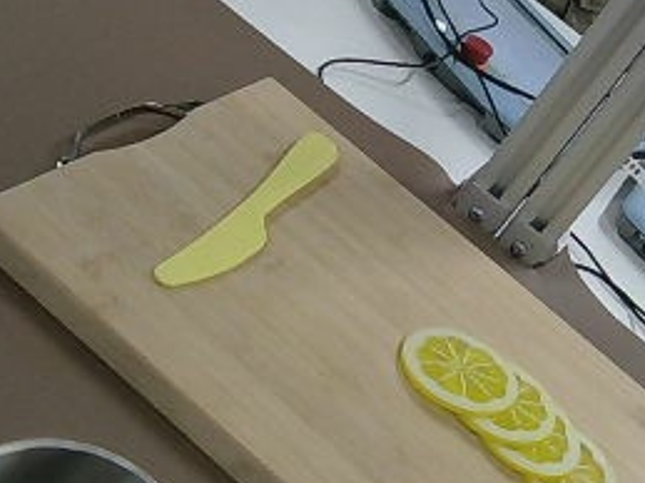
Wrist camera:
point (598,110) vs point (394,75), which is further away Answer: Point (394,75).
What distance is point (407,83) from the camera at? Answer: Around 1028 mm.
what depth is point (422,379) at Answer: Around 529 mm.
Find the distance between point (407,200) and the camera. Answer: Around 645 mm.
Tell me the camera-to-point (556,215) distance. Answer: Around 662 mm.
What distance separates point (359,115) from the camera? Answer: Around 716 mm.
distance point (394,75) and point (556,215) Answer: Around 394 mm.
